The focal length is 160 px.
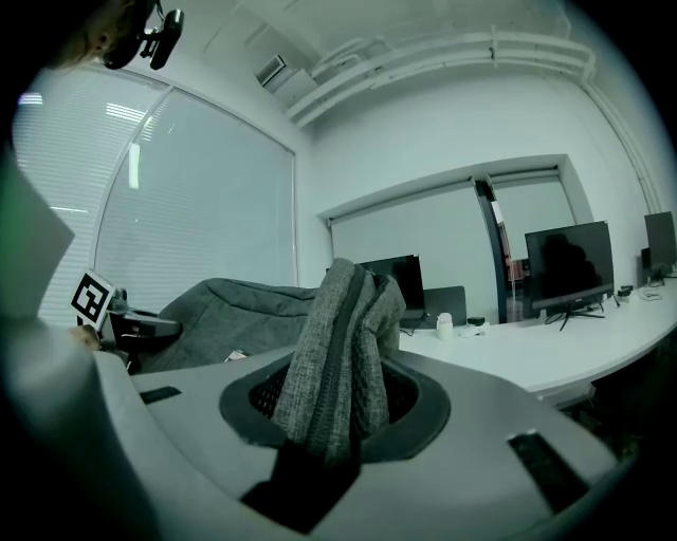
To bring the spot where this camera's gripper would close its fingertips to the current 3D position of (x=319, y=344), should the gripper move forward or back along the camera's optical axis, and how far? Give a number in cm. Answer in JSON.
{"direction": "back", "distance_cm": 3.5}

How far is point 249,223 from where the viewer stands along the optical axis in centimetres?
90.8

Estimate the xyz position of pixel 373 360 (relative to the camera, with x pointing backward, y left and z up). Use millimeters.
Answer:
(-72, -17, -46)

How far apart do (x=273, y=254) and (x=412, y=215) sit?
1.020 m

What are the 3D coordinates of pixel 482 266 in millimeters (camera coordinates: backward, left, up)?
(-821, -919, 12)

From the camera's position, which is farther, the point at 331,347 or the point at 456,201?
the point at 456,201

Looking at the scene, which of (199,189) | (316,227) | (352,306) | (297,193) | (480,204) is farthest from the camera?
(316,227)

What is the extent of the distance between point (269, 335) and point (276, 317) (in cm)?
2.9

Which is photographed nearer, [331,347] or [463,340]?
[331,347]

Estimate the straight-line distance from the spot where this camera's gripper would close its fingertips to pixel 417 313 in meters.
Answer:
0.772

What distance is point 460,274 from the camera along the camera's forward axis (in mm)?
896

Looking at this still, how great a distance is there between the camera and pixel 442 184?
95.7 centimetres

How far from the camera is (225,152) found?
2.506 feet

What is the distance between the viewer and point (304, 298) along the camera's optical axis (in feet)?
0.772

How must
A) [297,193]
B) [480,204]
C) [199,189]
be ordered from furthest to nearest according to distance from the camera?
[297,193] → [480,204] → [199,189]

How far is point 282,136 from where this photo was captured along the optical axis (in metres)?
1.158

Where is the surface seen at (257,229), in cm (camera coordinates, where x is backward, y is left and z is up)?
(-95.4, 52.8, 25.2)

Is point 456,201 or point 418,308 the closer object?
point 418,308

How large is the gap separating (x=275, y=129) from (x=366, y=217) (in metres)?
1.139

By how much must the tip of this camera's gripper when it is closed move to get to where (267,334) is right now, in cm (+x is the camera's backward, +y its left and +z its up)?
(-11.0, 10.0, -4.5)

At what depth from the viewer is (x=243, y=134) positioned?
0.861 metres

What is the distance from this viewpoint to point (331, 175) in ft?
4.200

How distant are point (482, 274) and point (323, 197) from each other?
1335mm

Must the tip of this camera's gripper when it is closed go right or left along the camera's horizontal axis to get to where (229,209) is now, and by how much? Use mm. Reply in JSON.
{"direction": "left", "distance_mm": 641}

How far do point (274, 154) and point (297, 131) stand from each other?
21.11 inches

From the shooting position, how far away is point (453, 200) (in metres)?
0.922

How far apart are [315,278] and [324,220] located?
567 millimetres
